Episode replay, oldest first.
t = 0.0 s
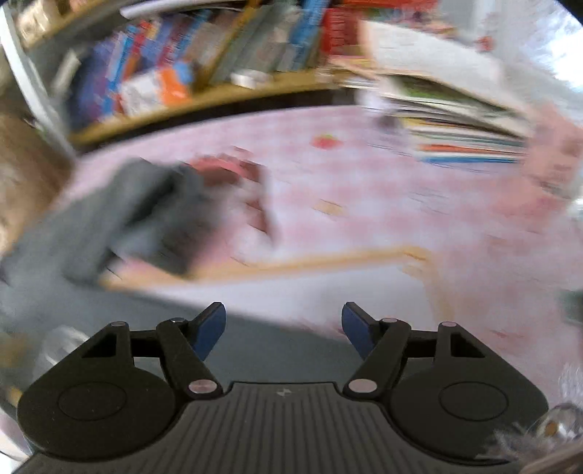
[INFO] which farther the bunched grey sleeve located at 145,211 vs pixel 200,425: bunched grey sleeve located at 145,211
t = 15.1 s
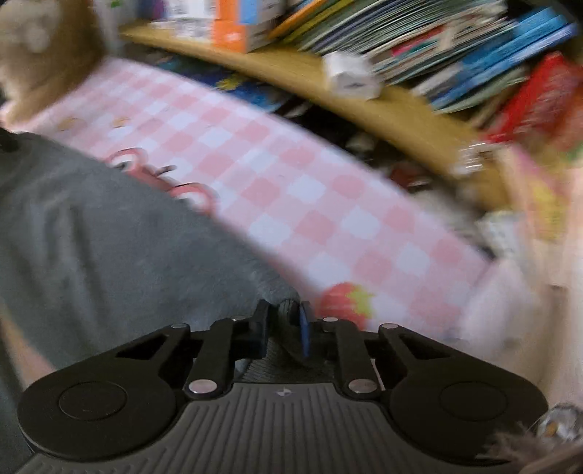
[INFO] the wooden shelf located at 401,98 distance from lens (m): 0.231
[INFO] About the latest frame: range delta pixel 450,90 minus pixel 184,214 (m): 0.031
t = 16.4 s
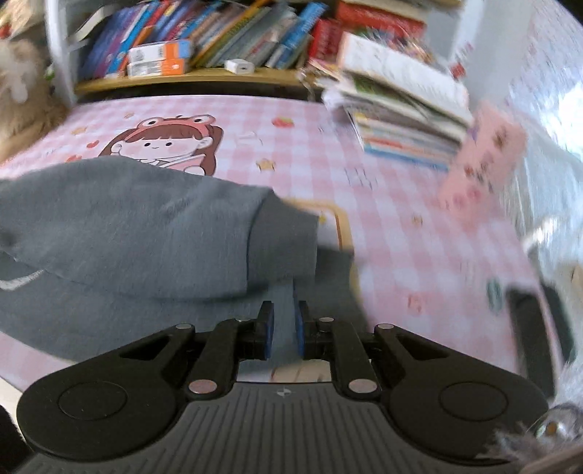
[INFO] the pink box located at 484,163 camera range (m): 0.253
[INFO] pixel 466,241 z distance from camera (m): 0.296
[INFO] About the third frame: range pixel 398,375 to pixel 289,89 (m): 0.604
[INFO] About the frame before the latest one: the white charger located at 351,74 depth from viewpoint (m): 0.203
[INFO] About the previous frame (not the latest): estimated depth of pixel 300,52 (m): 0.263
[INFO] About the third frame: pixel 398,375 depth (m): 0.062
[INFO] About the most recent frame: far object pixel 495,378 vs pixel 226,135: pixel 226,135
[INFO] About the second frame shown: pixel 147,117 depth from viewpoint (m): 0.258
